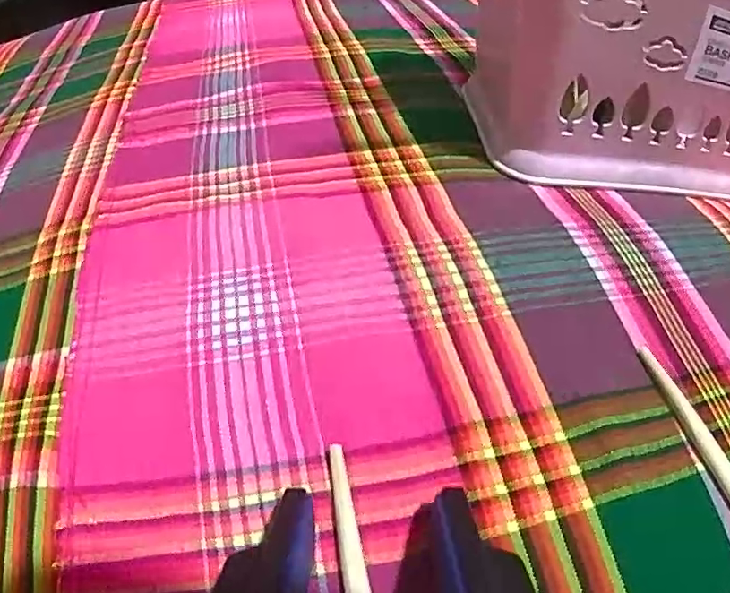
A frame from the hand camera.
From the viewpoint of this photo, the surface at column 479, row 164 is 22.1 cm away.
From the viewpoint of this photo, the surface at column 203, row 35 is 34.2 cm away.
From the viewpoint of this photo, the surface at column 227, row 71 is 29.1 cm away.
